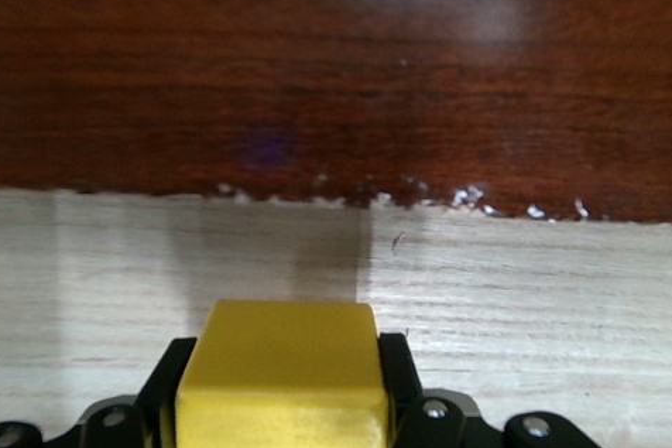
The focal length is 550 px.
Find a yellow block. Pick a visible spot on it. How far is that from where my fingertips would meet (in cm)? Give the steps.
Where the fingertips would meet: pixel (288, 361), depth ≈ 16.4 cm
Yellow block: pixel (281, 396), depth ≈ 12.1 cm
Ahead = object depth - fingertip depth = 12.1 - 16.4 = -4.3 cm
Right of the fingertips ≈ 0.1 cm
Down from the fingertips ≈ -0.7 cm
Total distance = √(ahead² + right² + down²) = √((-4.3)² + 0.1² + (-0.7)²) = 4.4 cm
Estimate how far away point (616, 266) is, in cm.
18.9
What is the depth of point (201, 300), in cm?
18.8
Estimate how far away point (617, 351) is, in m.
0.192
